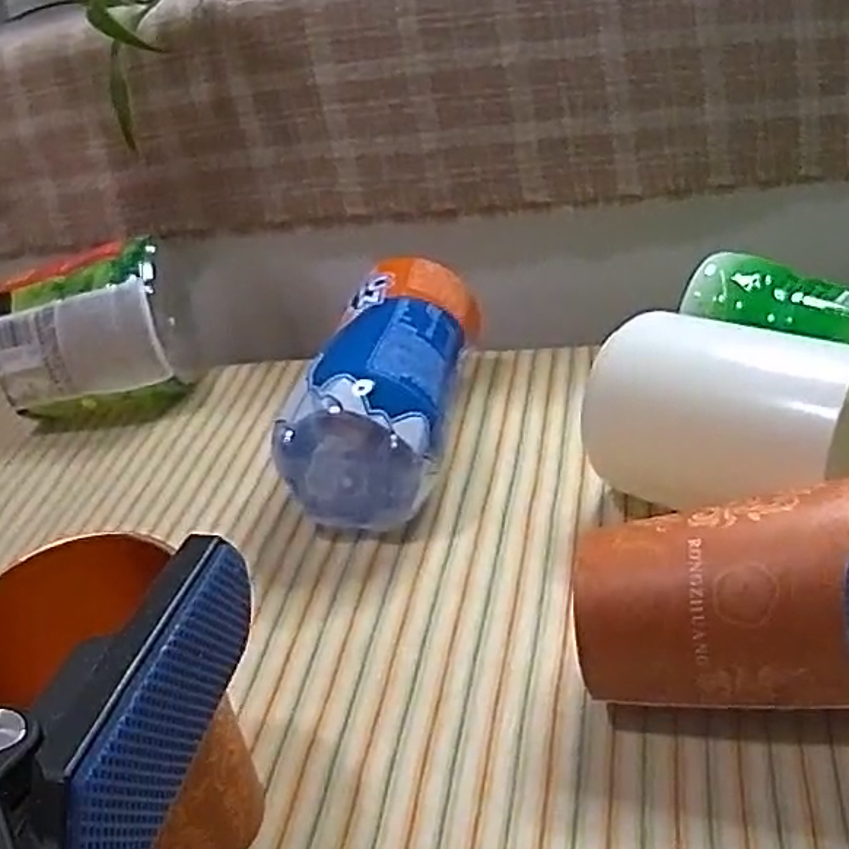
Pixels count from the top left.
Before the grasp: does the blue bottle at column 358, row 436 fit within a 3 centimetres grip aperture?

nope

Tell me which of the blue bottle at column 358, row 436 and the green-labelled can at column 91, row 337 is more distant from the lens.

green-labelled can

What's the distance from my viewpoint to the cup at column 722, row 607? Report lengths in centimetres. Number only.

22.5

